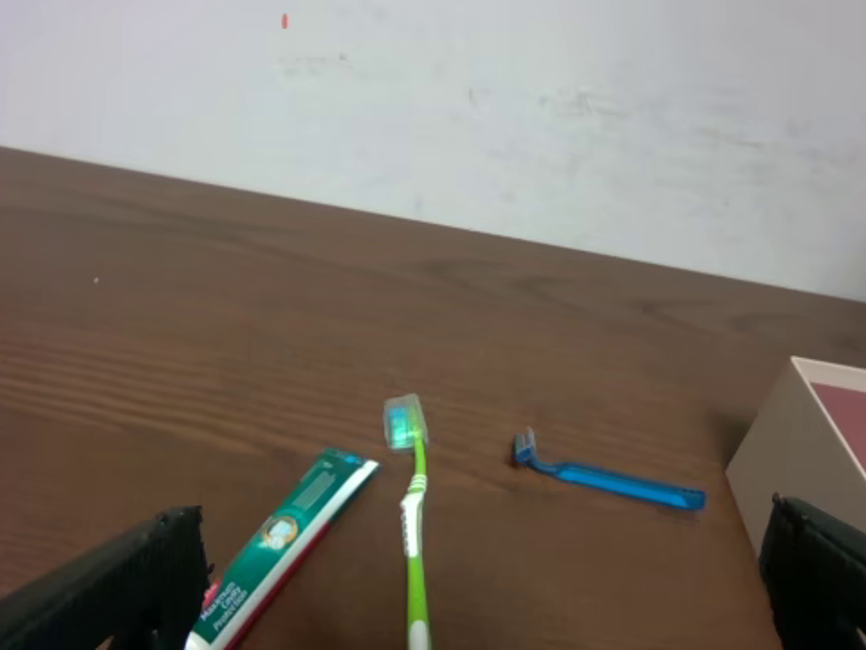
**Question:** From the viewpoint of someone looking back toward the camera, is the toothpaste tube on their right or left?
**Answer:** right

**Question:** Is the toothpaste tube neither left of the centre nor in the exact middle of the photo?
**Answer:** no

